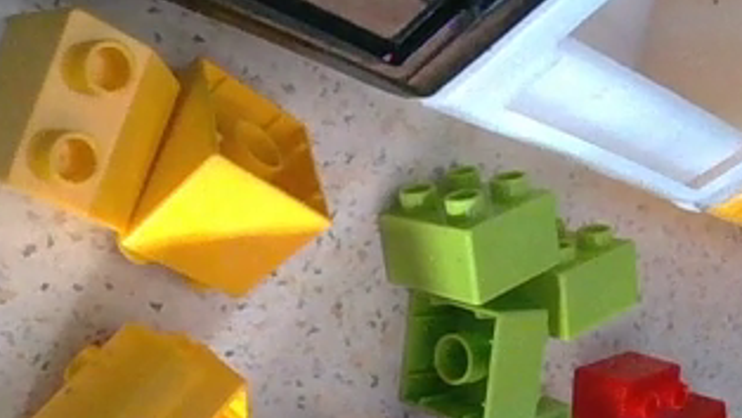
In image coordinates, is the lime green block at (464,239) located right or left of the glossy yellow-orange block at (150,409)? Return JSON. Answer: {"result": "right"}
If the robot picked up the lime green block at (464,239) and carried it over to the glossy yellow-orange block at (150,409), would it move up or down in the image? Return JSON. Answer: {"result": "down"}
Would you say the lime green block at (464,239) is narrower than 10 cm? Return JSON. Answer: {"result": true}
